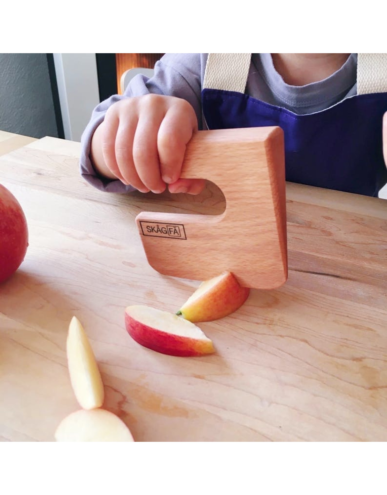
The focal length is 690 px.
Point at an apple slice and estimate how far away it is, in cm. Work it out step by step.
Location: (84, 367)
Edge pixels: (73, 316), (93, 408)
Apparent size = sqrt((93 - 73)^2 + (408 - 316)^2) = 94 px
True size: about 6.3 cm
Depth = focal length * true size / apparent size = 690 * 6.3 / 94 = 46.2 cm
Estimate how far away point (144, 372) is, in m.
0.47
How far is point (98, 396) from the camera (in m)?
0.45
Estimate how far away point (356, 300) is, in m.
0.53
